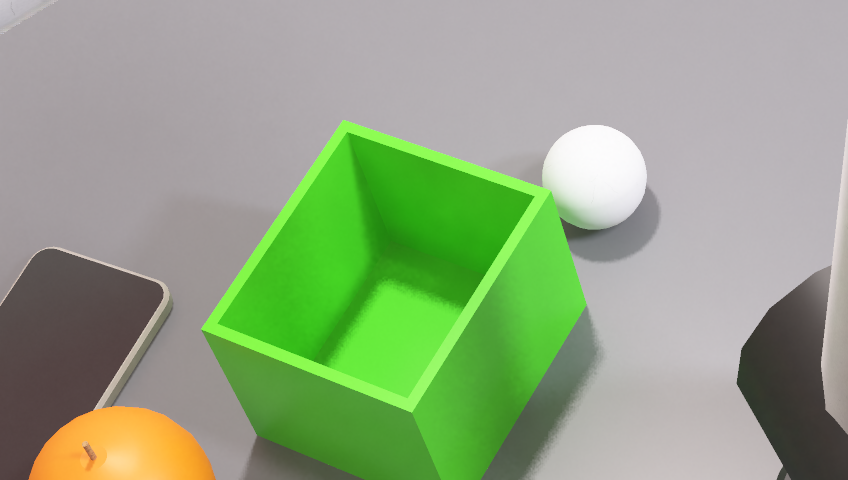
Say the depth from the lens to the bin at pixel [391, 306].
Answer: 109.5 centimetres
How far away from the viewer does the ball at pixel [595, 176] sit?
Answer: 106.6 centimetres
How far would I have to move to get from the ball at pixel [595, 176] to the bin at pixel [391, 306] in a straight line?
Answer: 10.2 centimetres
